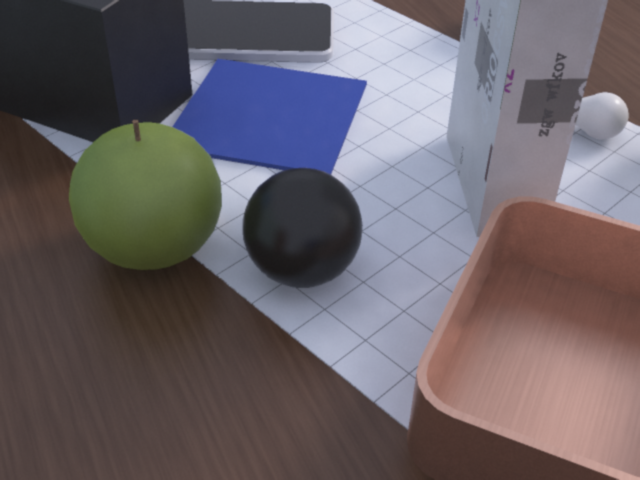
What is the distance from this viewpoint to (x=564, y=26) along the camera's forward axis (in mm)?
363

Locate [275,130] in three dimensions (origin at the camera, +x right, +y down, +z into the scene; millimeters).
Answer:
(-26, -65, 506)

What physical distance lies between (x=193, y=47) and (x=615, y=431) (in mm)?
361

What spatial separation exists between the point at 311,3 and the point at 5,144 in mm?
241

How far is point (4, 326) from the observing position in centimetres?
39.4

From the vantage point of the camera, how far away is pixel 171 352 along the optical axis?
384 mm

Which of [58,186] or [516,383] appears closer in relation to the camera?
[516,383]

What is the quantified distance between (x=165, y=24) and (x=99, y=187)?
0.146 m

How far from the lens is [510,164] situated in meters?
0.412

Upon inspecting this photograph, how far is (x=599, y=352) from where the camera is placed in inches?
15.07

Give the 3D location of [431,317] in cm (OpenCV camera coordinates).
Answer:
(5.2, 3.6, 40.1)

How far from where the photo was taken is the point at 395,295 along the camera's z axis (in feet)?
1.350

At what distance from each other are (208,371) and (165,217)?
0.232 ft

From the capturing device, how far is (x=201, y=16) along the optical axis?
59.8 cm

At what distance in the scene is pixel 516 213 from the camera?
1.322ft

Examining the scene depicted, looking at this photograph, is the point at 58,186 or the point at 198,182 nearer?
the point at 198,182

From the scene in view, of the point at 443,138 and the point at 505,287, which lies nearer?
the point at 505,287
